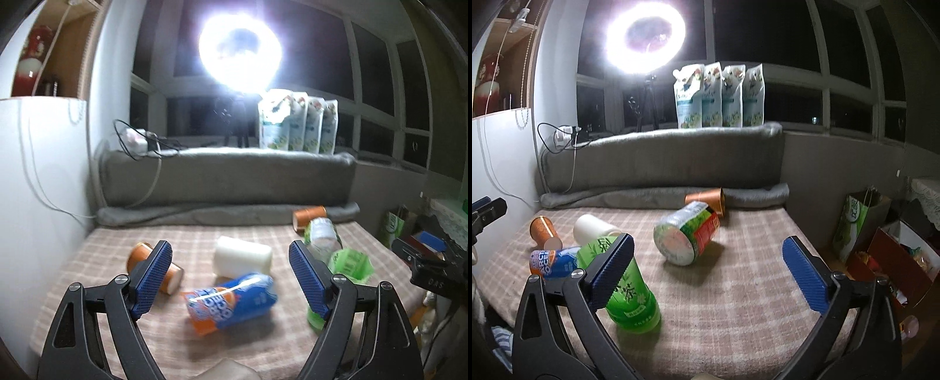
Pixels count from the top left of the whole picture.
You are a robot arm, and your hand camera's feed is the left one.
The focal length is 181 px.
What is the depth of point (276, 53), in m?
0.441
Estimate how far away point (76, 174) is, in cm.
37.8
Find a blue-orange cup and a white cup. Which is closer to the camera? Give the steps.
Blue-orange cup: pixel (231, 304), depth ≈ 19.1 cm
White cup: pixel (243, 260), depth ≈ 27.2 cm
Comparison: 19.1 < 27.2
Closer: blue-orange cup
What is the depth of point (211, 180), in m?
0.486
